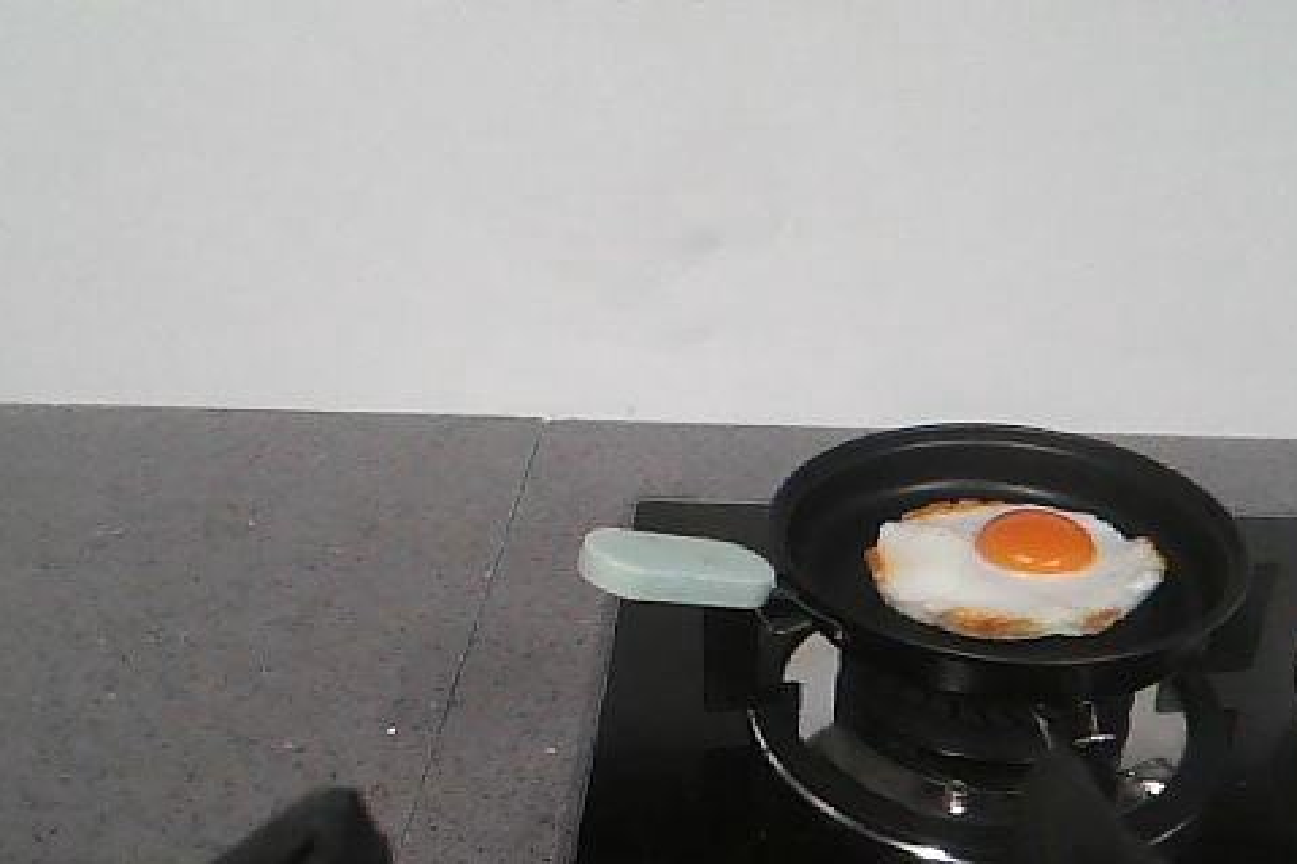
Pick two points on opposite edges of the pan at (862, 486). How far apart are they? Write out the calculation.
Physical size ≈ 22.0 cm
Edges: (590, 536), (1247, 575)
Size in the image = √((1247 − 590)² + (575 − 536)²) = 658 px
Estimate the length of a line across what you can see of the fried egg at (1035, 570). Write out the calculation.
Physical size ≈ 10.3 cm
Edges: (870, 570), (1162, 570)
Size in the image = 1162 − 870 = 292 px
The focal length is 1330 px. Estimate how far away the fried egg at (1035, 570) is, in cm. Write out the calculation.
Depth = focal length × physical size / size in the image = 1330 × 10.3 / 292 = 46.9 cm
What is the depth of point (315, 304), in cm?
71.7
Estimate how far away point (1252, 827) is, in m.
0.467
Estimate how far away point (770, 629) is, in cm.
47.8
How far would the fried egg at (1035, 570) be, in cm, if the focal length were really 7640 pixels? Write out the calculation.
Depth = focal length × physical size / size in the image = 7640 × 10.3 / 292 = 269.5 cm
